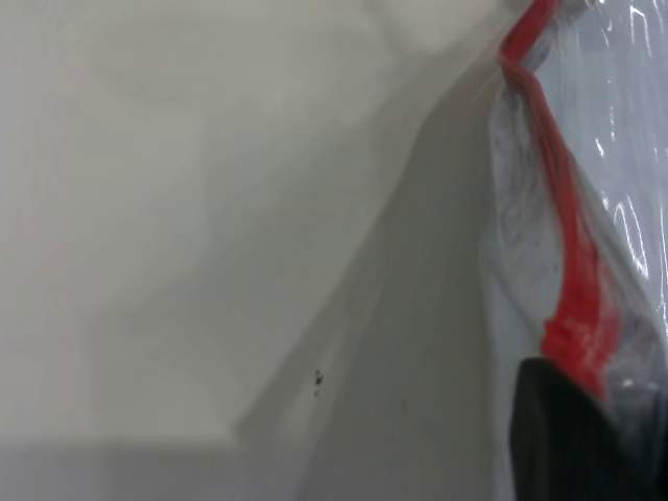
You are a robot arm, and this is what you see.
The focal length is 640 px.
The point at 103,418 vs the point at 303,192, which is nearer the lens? The point at 103,418.
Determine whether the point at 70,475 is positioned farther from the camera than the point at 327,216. No.
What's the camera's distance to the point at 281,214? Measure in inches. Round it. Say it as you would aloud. Eight inches.
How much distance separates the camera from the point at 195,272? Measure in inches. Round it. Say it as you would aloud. Eight inches.
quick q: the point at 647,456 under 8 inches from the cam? Yes.
